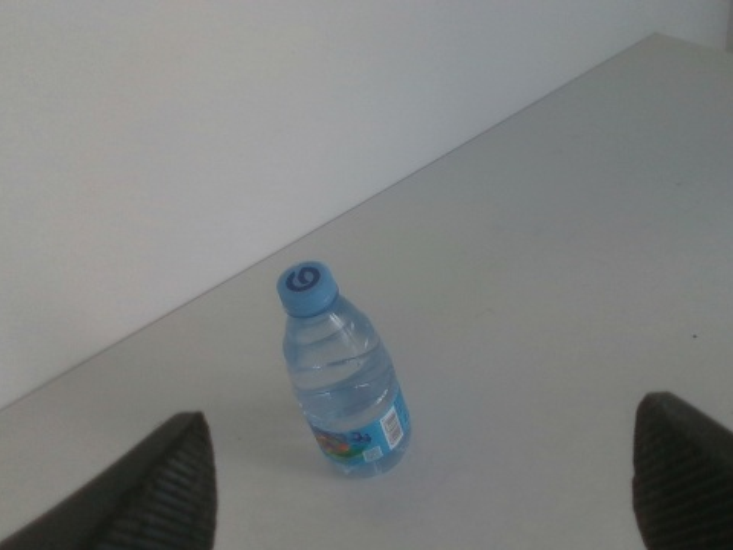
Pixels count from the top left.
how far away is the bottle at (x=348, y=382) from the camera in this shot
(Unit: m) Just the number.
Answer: 0.417
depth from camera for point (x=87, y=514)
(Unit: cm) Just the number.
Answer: 8.6
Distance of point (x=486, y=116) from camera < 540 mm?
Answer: no
